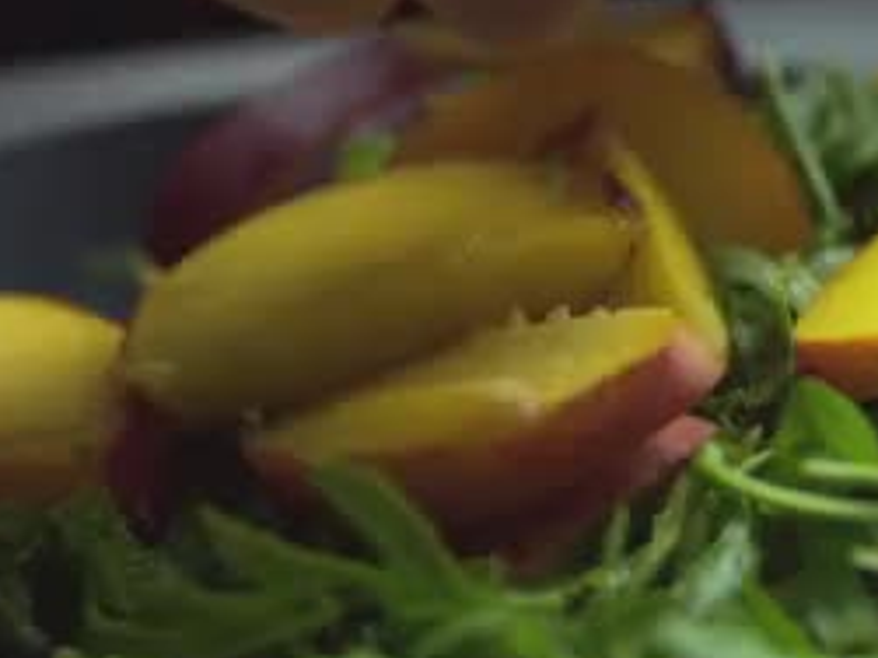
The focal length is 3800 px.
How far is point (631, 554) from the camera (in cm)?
41.7
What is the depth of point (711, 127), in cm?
50.3
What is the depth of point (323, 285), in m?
0.440
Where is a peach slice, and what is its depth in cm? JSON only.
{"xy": [369, 281], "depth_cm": 43.9}
